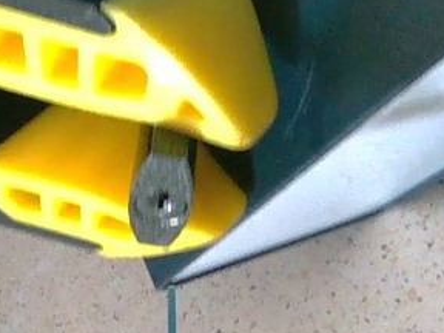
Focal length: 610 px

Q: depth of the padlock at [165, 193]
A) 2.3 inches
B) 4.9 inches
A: B)
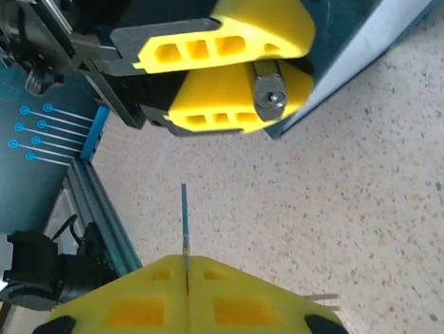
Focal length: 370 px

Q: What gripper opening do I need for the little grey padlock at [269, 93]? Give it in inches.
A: 0.5 inches
